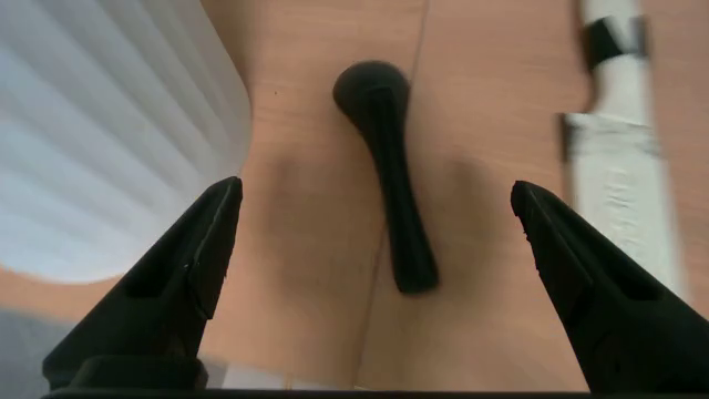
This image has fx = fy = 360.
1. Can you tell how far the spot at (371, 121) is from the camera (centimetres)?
19.4 centimetres
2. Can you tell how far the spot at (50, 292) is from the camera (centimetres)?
18.7 centimetres
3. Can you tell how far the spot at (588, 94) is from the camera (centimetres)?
22.3 centimetres
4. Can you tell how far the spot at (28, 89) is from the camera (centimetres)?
8.8 centimetres
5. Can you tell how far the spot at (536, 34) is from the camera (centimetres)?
24.7 centimetres
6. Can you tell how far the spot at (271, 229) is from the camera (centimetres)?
19.3 centimetres
